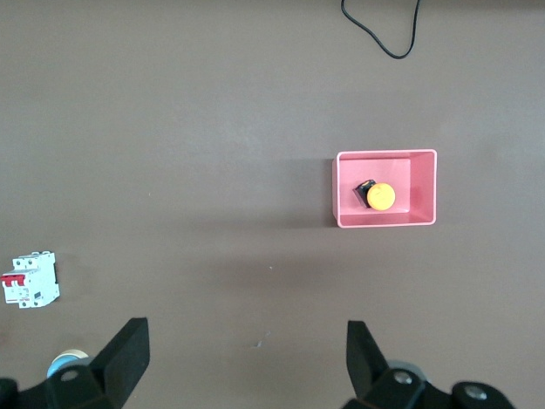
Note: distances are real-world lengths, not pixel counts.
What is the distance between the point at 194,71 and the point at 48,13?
23.4cm

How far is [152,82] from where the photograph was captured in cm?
52.5

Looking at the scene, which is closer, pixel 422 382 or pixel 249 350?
pixel 422 382

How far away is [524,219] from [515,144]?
0.128 meters

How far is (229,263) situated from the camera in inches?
21.89

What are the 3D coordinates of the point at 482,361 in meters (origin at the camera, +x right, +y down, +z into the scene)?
(0.370, 0.276, 0.586)

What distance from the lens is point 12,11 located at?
0.509 metres

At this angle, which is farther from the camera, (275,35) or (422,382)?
(275,35)

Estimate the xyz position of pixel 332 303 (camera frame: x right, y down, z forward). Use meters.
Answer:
(0.102, 0.168, 0.568)

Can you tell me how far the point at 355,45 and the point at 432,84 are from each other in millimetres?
139

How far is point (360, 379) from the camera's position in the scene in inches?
4.90

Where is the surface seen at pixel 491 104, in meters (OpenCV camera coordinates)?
(0.358, -0.164, 0.547)

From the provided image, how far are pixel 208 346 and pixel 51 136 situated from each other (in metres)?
0.425

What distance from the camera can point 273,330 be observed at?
56.9cm

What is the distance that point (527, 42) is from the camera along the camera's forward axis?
0.538m

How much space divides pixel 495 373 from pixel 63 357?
0.738m

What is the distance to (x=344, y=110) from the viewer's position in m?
0.540

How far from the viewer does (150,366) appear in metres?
0.567

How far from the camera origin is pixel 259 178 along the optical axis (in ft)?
1.790

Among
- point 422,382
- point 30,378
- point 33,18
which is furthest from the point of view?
point 30,378

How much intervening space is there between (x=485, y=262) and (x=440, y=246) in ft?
0.277

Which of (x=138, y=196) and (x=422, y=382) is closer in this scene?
(x=422, y=382)

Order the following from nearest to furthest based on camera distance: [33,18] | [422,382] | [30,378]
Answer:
1. [422,382]
2. [33,18]
3. [30,378]
